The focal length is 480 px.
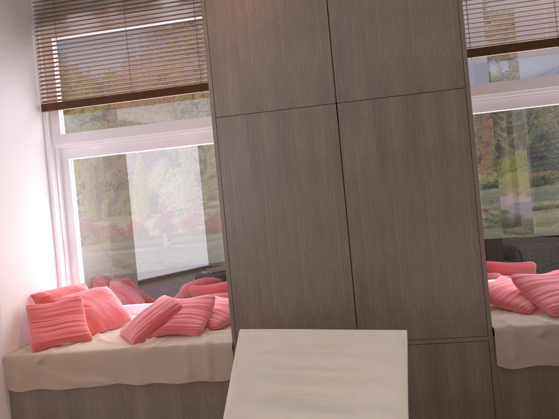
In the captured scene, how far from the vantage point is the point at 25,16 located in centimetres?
343

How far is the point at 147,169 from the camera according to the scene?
354 cm

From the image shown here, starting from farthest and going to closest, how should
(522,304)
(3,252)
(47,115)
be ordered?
(47,115), (3,252), (522,304)

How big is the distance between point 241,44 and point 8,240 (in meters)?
1.89

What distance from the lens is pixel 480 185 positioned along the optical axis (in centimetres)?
324

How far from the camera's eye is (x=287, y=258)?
2691mm

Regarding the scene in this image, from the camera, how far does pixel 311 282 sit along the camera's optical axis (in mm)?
2675

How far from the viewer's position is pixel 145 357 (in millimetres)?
2783

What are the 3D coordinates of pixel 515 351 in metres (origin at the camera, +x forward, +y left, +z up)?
(2.51, -1.23, -0.74)

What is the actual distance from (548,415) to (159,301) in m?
2.30

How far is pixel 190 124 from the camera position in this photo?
11.2 ft

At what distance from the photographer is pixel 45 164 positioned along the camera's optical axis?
3.49 metres

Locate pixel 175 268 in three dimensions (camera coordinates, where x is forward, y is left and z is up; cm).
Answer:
(353, 76, -43)

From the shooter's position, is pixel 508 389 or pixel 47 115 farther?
pixel 47 115

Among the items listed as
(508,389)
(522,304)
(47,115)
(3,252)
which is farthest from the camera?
(47,115)

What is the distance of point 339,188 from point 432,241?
0.57 meters

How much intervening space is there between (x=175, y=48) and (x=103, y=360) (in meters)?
2.14

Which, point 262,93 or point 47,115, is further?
point 47,115

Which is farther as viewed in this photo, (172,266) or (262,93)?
(172,266)

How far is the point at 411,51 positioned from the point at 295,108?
0.69m

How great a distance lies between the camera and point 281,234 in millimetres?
2691

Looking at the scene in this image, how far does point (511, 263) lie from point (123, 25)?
3.15 m

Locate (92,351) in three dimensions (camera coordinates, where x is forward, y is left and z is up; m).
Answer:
(2.83, 1.09, -0.83)
